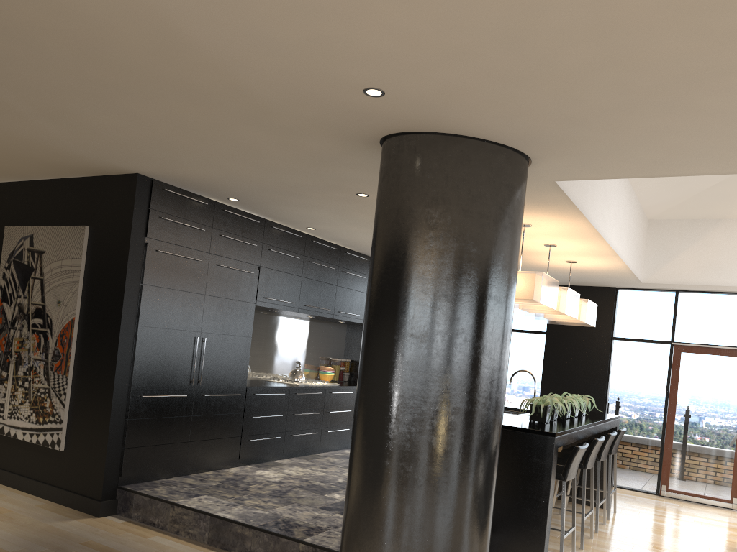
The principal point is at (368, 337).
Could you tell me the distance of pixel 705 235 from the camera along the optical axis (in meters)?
7.80

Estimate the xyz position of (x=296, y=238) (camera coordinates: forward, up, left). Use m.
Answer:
(6.85, 1.06, 0.78)

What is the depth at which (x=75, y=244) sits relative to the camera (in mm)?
5306

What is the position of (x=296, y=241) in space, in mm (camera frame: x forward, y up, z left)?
(6856, 1034, 781)

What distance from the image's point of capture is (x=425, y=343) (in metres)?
3.40

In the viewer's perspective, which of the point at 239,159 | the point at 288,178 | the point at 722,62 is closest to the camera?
the point at 722,62

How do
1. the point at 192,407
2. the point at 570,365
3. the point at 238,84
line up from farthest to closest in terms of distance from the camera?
the point at 570,365 > the point at 192,407 > the point at 238,84

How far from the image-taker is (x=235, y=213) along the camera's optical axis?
5.98 metres

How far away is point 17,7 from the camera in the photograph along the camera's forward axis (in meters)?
2.51

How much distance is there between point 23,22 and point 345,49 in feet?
4.41

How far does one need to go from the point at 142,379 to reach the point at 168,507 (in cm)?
107

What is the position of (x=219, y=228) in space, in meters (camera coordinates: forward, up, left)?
(5.84, 1.00, 1.37)

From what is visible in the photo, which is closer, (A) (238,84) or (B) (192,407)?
(A) (238,84)

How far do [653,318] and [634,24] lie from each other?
7126mm

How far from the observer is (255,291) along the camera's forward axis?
634cm

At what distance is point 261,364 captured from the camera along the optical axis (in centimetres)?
760

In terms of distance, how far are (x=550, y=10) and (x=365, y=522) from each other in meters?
2.56

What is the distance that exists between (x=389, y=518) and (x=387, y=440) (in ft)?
1.37

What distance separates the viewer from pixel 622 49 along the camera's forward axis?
7.67 ft

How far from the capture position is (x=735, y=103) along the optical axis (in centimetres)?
269

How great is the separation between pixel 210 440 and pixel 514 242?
11.9 ft

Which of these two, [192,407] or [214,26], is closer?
[214,26]

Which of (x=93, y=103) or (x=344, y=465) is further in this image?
(x=344, y=465)
